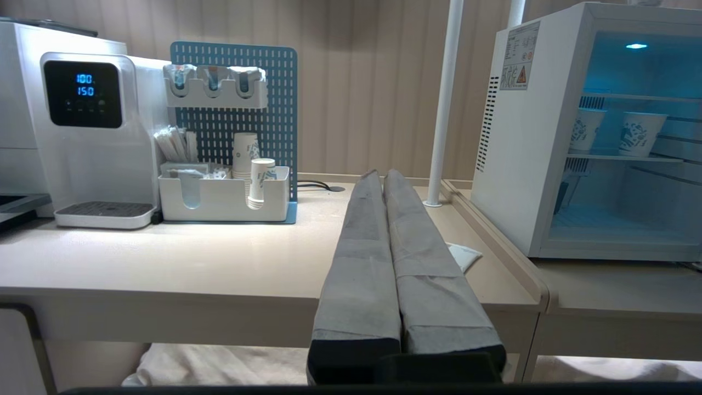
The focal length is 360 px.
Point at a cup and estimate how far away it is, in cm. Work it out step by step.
Position in the image: (642, 127)
Endpoints: (639, 156), (646, 113)
Size in pixels = √((646 - 639)² + (156 - 113)²) = 44 px
Actual size ≈ 8.8 cm
Distance from the camera = focal length · actual size / size in pixels = 360 · 8.8 / 44 = 72.0 cm
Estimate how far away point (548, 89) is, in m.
0.65
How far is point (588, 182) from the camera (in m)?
0.89
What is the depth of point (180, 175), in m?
0.78
